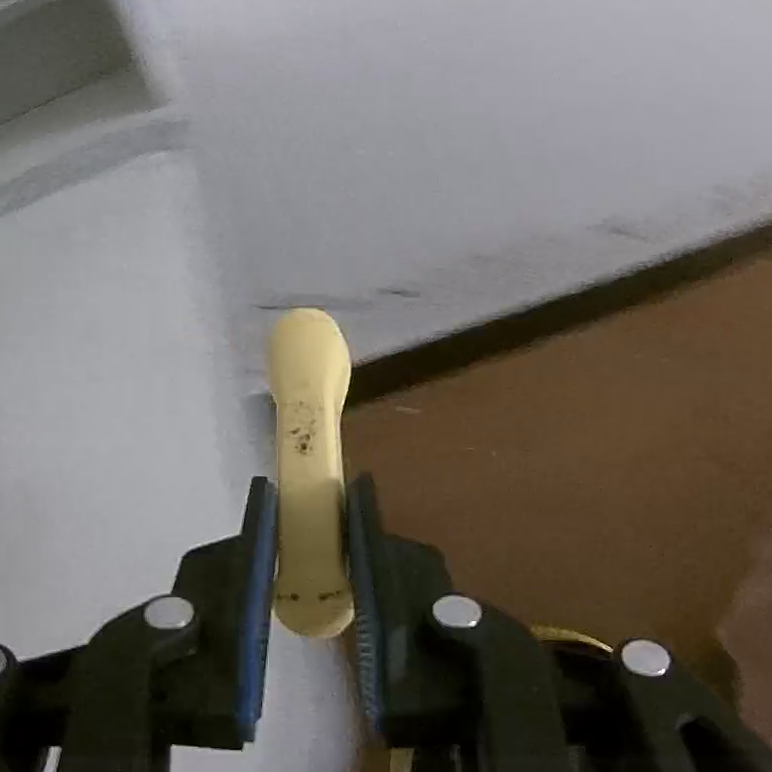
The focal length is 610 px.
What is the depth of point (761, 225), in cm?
94.6
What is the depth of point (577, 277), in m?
0.97
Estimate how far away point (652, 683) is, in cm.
5.9
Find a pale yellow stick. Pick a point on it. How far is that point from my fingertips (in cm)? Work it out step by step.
Where the fingertips would meet: pixel (316, 532), depth ≈ 12.9 cm
Pale yellow stick: pixel (306, 454), depth ≈ 12.5 cm
Forward = object depth − fingertip depth = 12.5 − 12.9 = -0.4 cm
Right of the fingertips ≈ -0.2 cm
Down from the fingertips ≈ -1.8 cm
Straight-line distance = √(forward² + right² + down²) = √((-0.4)² + (-0.2)² + (-1.8)²) = 1.9 cm
